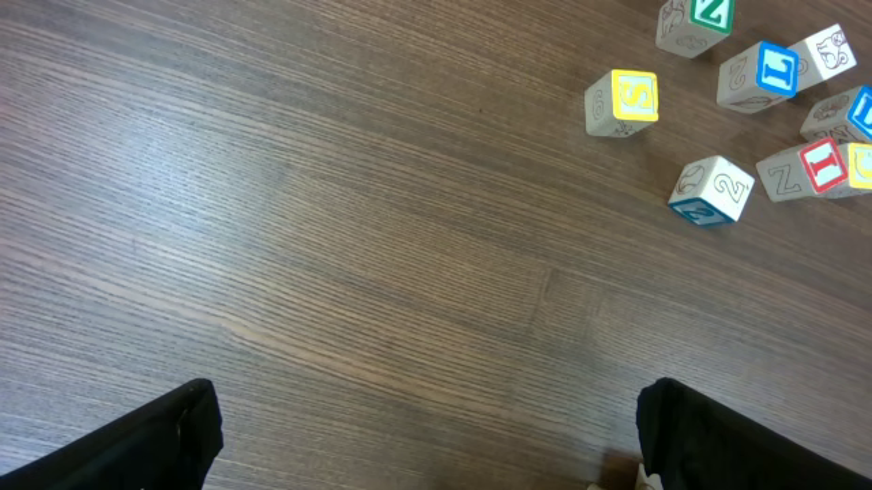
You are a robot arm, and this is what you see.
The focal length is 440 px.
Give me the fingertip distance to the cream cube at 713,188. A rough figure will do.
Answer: 242 millimetres
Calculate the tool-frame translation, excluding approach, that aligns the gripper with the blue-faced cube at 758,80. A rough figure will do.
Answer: Right 199 millimetres, then up 45 millimetres
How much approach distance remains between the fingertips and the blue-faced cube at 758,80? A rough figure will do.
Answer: 219 millimetres
